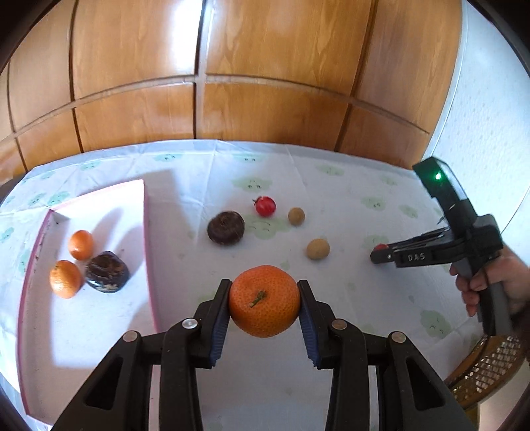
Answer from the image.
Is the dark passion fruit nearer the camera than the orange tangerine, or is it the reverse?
the orange tangerine
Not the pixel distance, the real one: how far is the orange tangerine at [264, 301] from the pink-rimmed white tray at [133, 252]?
0.18 m
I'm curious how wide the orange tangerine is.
0.04 m
